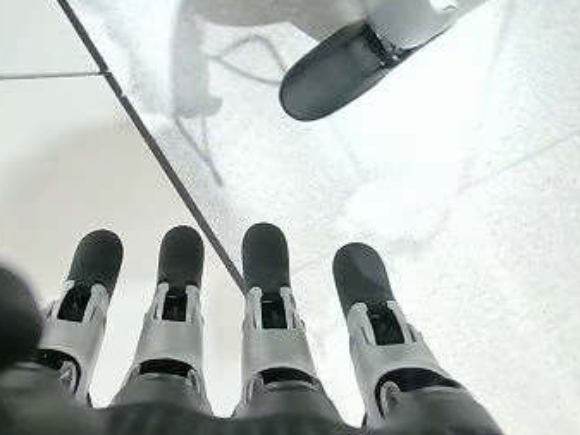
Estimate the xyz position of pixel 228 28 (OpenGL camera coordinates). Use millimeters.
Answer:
(-65, 194, -536)

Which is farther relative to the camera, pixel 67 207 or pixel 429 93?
pixel 429 93

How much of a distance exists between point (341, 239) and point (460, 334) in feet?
0.548

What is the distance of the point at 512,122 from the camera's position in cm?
55.7

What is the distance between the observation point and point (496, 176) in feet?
1.867

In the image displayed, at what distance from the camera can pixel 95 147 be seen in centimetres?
38.6

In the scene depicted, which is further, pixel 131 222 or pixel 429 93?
pixel 429 93

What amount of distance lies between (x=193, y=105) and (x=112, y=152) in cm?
16.3

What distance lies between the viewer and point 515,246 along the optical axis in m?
0.585

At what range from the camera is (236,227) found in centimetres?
58.0

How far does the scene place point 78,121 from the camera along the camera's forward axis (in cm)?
37.8

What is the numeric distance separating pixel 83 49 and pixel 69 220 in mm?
209

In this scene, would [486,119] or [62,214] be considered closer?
[62,214]

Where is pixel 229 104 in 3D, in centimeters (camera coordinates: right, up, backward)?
(-6.5, 12.1, -55.2)

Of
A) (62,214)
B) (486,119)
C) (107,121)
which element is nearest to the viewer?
(62,214)

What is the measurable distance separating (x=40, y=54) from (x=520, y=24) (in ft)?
1.414

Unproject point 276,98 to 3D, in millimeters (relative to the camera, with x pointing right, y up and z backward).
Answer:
(-16, 124, -552)

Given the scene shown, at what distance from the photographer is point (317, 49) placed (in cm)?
52.6

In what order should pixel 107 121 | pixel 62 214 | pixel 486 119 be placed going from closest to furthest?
pixel 62 214, pixel 107 121, pixel 486 119

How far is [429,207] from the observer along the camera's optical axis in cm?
57.7

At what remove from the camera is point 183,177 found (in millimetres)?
568

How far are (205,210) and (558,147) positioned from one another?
1.148ft

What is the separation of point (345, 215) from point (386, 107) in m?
0.117
